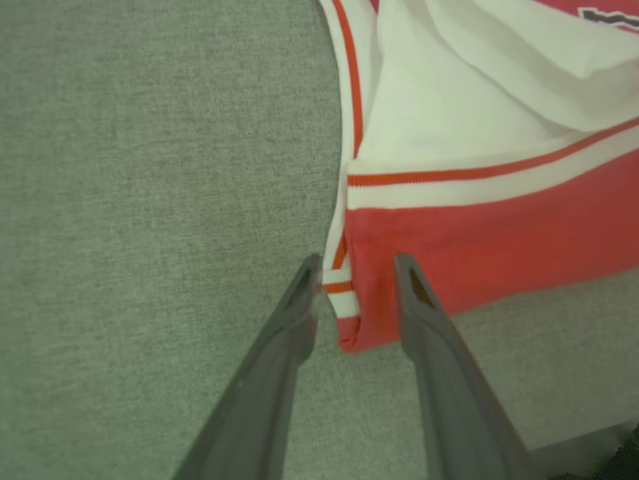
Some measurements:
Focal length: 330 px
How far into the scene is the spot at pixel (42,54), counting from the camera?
That's 0.133 m.

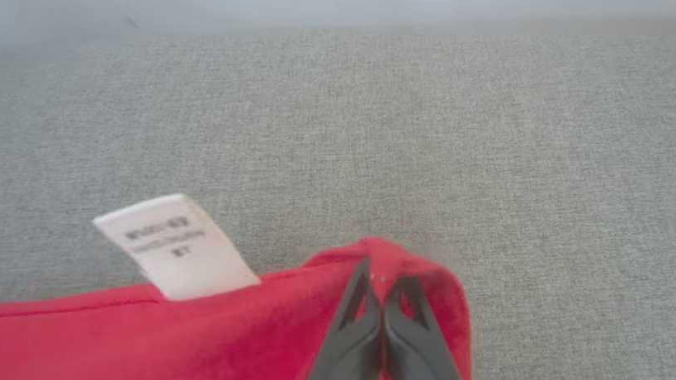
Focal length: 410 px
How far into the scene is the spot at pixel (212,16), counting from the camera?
That's 0.403 m.

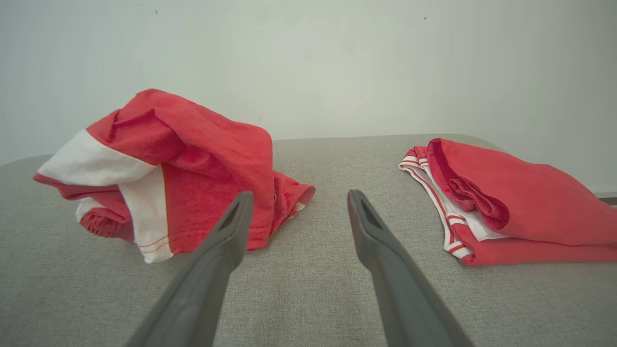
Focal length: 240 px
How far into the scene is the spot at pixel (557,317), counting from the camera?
That's 0.168 m.

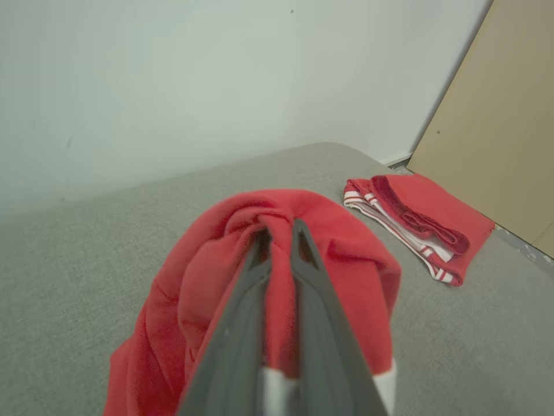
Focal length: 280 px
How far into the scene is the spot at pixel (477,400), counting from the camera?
That's 0.239 m.

